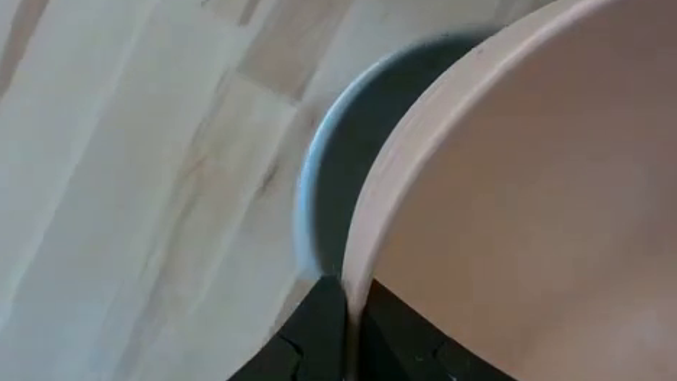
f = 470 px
Input: How far away from the viewer does point [512, 355] sit, in centimetres?
Output: Roughly 13 cm.
Input: Looking at this photo, what's the depth of point [450, 315], in centimetres?
Output: Roughly 12 cm.
Input: If you stretched a string from point [287, 57] straight to point [450, 315], how long would it be, in centimetres?
Output: Roughly 19 cm.
Input: Let me know the depth of point [441, 339]. (in centimetres)
Output: Roughly 7 cm.
Input: point [90, 357] or point [502, 47] nearer to camera
Output: Point [502, 47].
Input: In this picture, how far from the camera is point [287, 57], in centimetres?
Output: Roughly 26 cm.
Input: How far would I have to move to get from point [246, 168] to point [502, 47] in a straight line, in centimetres?
Output: Roughly 19 cm.
